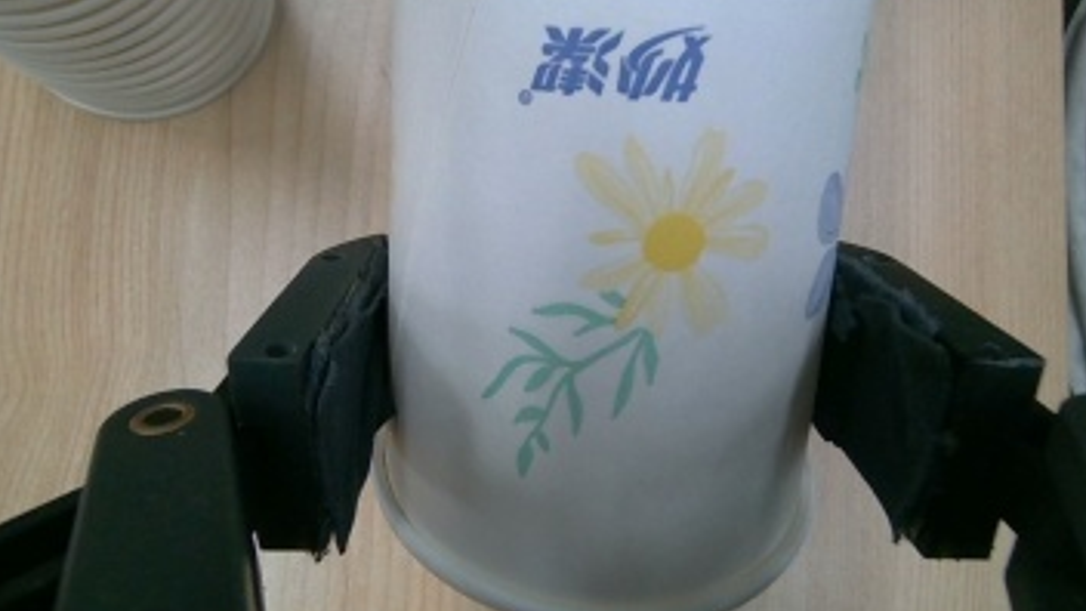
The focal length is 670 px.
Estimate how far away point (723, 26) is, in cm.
6.5
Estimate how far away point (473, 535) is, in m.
0.086
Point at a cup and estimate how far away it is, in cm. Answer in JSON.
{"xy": [630, 41], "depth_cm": 6.5}
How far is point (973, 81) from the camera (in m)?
0.205
